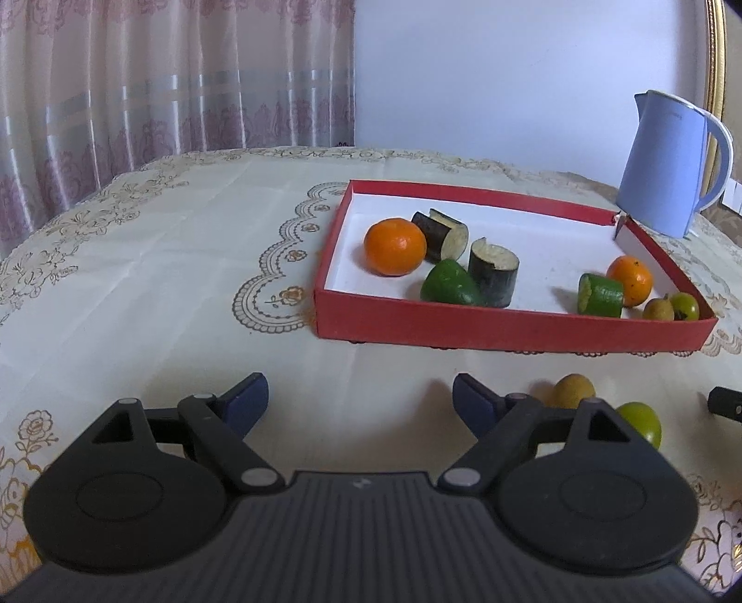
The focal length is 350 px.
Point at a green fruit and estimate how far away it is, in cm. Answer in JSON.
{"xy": [449, 283], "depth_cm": 18.9}
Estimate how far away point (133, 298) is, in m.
0.215
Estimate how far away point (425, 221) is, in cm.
24.8
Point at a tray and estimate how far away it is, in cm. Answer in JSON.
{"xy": [560, 239], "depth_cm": 30.6}
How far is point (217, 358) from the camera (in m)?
0.177
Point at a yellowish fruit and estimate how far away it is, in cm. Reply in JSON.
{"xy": [573, 388], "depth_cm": 13.8}
